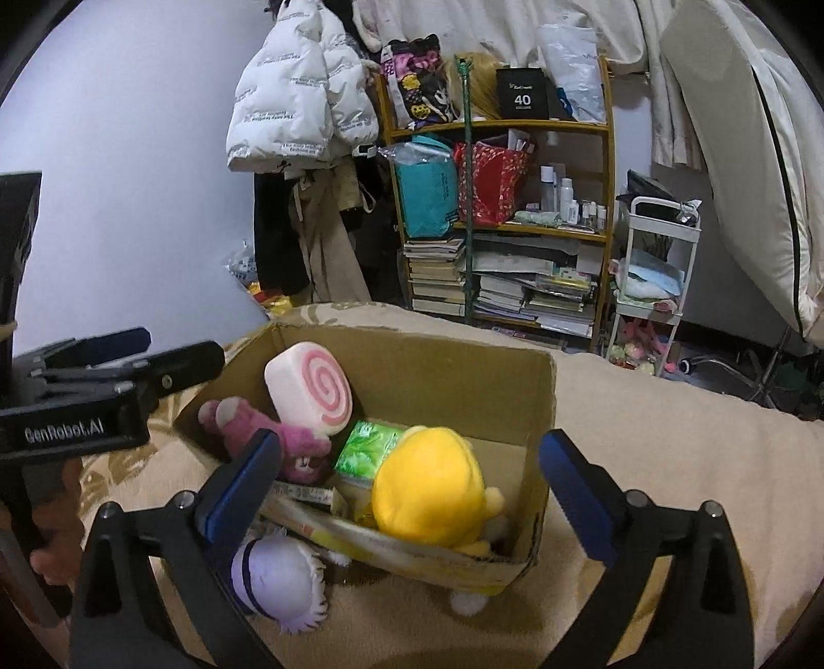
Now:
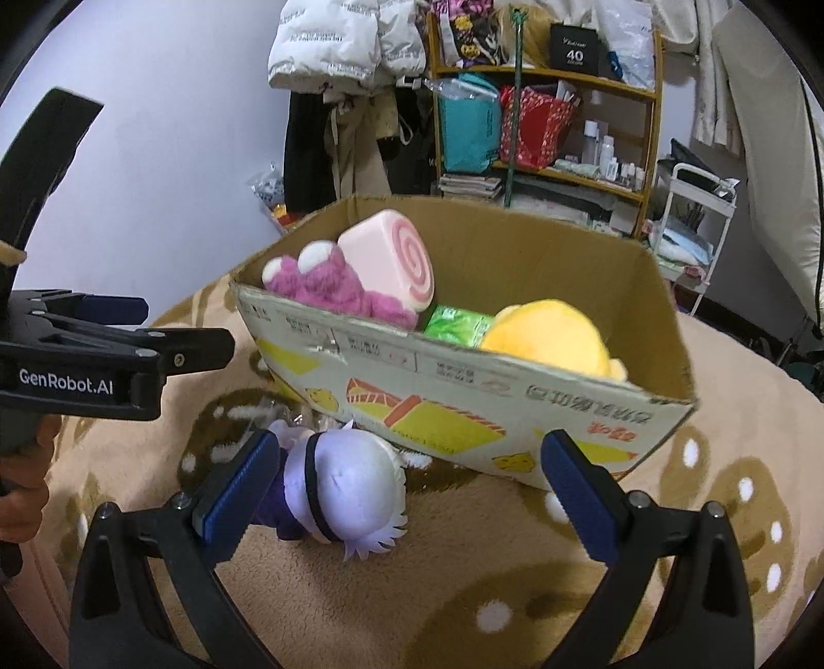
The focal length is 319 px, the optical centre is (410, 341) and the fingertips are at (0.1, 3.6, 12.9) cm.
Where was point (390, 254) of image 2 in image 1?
[300, 388]
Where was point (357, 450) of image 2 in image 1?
[280, 558]
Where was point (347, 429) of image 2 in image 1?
[279, 535]
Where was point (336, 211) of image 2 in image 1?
[262, 339]
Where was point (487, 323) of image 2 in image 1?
[398, 440]
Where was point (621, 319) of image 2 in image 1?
[534, 422]
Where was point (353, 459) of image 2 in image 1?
[276, 565]
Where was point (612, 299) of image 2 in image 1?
[520, 405]
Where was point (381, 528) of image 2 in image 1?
[304, 614]
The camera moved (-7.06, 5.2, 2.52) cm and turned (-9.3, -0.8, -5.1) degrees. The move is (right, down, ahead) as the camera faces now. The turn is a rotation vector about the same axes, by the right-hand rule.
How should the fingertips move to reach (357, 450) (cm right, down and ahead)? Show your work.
Same point in image 1: (280, 558)
Lens distortion: too large to triangulate
Estimated depth: about 16.6 cm
Right of the camera: about -2.9 cm
Down from the camera: about 6.0 cm
Offset = (right, down, depth) - fingertips = (-2.9, 6.0, 16.6) - (0.1, 3.6, 12.9) = (-3.0, 2.4, 3.7) cm
Is that point where the fingertips would close? no
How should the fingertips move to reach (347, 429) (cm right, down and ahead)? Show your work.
Same point in image 1: (279, 535)
Lens distortion: too large to triangulate
Estimated depth: about 19.0 cm
Right of the camera: about -3.9 cm
Down from the camera: about 5.5 cm
Offset = (right, down, depth) - fingertips = (-3.9, 5.5, 19.0) - (0.1, 3.6, 12.9) = (-4.0, 1.9, 6.1) cm
Is that point where the fingertips would close? no
